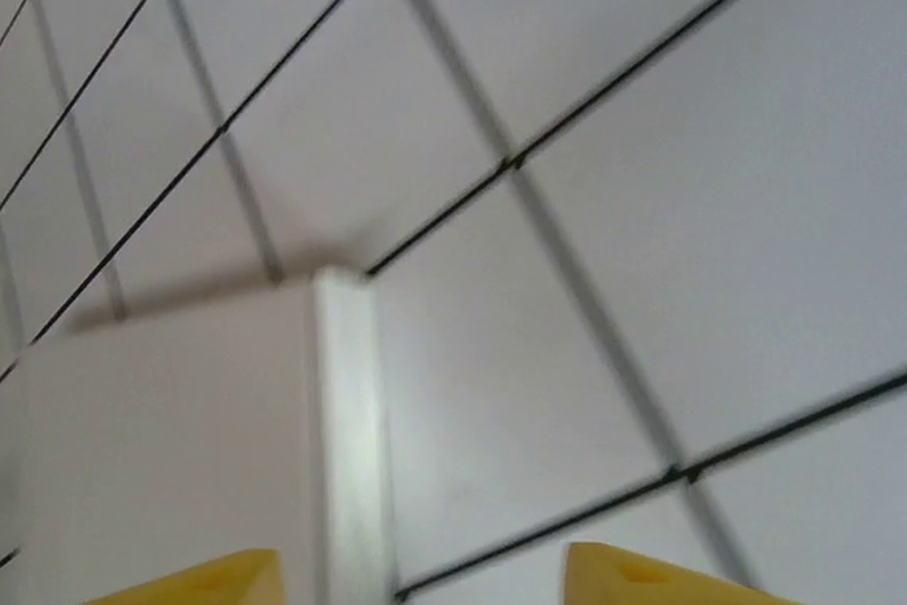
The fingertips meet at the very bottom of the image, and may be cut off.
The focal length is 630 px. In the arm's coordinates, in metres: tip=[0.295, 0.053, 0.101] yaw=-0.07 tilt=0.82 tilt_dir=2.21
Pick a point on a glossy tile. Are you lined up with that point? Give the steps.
Glossy tile: at (734, 199)
Where the gripper would land if lowered vertically: (616, 510)
Error right in the picture ≈ 0.035 m
Error up in the picture ≈ 0.077 m
Picture right, in the arm's axes = (cos(yaw), sin(yaw)) = (cos(-0.07), sin(-0.07)) = (0.998, -0.070)
Picture up, in the arm's axes = (-sin(yaw), cos(yaw)) = (0.070, 0.998)
Move = error right × picture right + error up × picture up = 0.035 × (0.998, -0.070) + 0.077 × (0.070, 0.998) = (0.040, 0.074) m
New position = tip + move = (0.295, 0.053) + (0.040, 0.074) = (0.335, 0.127) m
Length of the move = √(0.040² + 0.074²) = 0.084 m
Lined up (within 0.02 m)? 0.084 ≥ 0.02, so no
